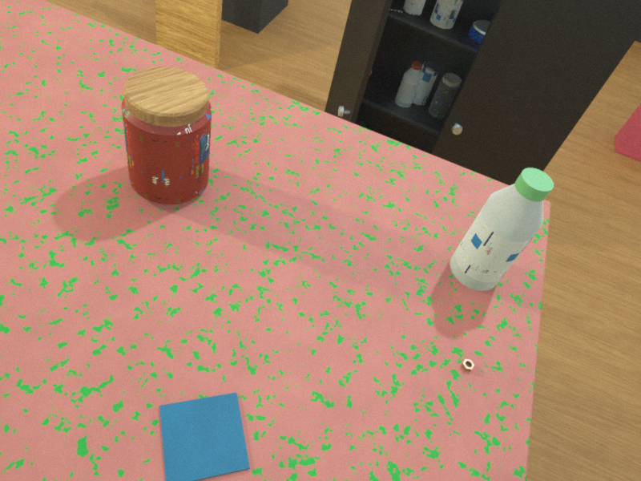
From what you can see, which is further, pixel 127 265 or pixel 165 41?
pixel 165 41

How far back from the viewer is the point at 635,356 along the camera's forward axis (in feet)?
5.151

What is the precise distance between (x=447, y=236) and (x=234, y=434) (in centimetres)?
32.4

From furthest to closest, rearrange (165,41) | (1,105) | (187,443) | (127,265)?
(165,41), (1,105), (127,265), (187,443)

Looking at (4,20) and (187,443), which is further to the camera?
(4,20)

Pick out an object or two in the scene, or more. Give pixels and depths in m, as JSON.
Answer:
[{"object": "tile", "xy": [203, 438], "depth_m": 0.398}, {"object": "jar", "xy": [167, 134], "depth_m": 0.467}, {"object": "bottle", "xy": [501, 231], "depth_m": 0.486}]

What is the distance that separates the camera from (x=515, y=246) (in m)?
0.495

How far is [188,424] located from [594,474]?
1.275 m

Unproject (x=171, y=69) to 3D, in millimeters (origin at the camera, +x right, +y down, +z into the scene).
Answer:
(-142, -163, 497)

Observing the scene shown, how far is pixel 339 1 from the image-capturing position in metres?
2.684

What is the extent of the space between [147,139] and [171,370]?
0.206 metres

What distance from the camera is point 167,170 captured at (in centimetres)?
49.9

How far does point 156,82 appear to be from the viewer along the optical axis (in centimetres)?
48.0

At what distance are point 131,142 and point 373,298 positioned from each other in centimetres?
27.6

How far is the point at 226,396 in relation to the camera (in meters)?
0.423

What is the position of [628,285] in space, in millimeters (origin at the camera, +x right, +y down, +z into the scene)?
(1040, 153, 1759)

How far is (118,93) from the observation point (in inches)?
25.21

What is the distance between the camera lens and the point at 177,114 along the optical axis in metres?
0.458
